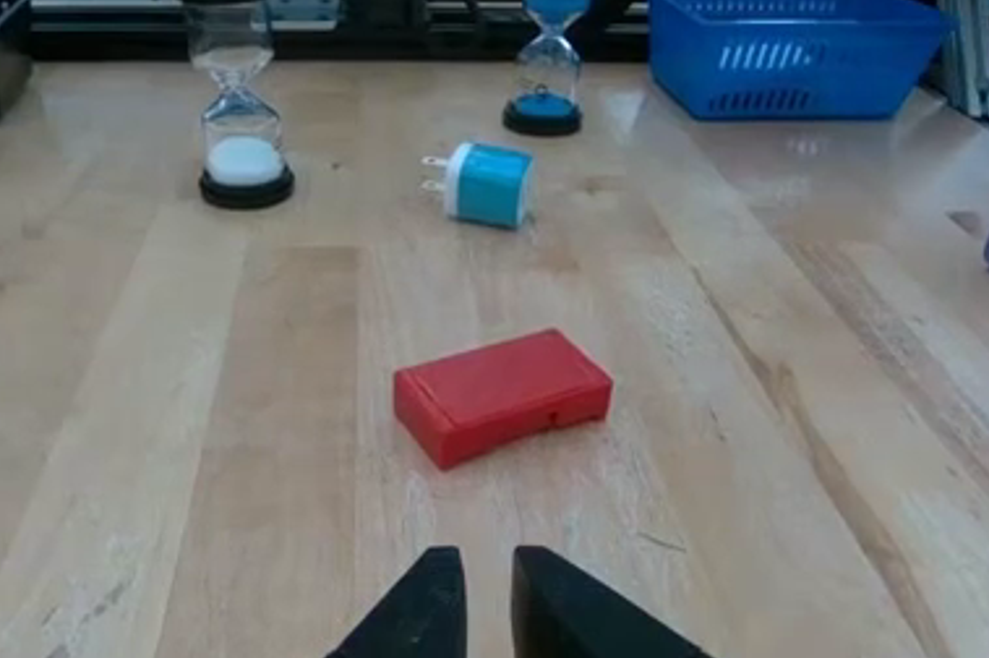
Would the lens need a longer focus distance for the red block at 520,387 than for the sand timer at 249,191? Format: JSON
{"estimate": "no"}

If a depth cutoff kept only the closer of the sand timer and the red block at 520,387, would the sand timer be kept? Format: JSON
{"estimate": "no"}

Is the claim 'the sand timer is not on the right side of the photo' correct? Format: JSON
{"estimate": "yes"}

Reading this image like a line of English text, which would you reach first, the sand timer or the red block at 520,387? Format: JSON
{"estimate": "the sand timer"}

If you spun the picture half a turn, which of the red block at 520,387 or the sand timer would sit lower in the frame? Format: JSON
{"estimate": "the sand timer"}

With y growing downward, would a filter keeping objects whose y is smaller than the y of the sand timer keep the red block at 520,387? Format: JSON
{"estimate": "no"}

